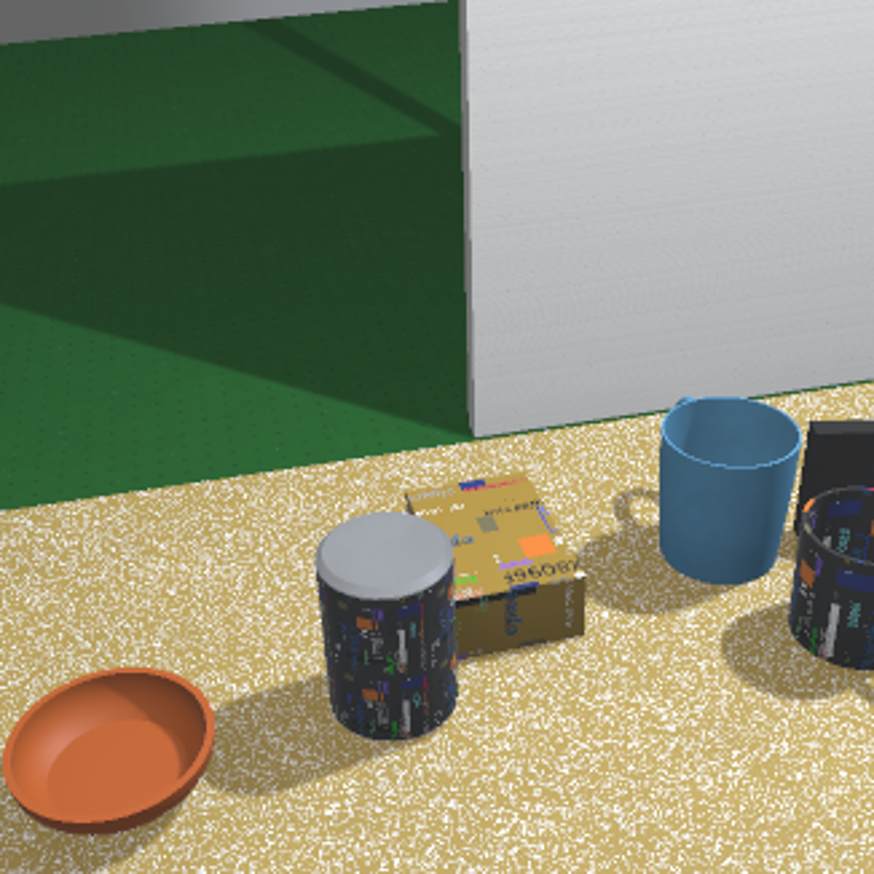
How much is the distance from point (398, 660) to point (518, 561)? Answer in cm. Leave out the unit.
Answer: 12
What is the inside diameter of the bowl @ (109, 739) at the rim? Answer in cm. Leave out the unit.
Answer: 10
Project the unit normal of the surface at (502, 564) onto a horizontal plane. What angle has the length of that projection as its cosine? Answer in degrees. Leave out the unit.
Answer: 90
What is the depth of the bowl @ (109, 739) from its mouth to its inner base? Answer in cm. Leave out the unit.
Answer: 2
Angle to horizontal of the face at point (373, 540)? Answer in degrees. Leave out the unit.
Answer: 0
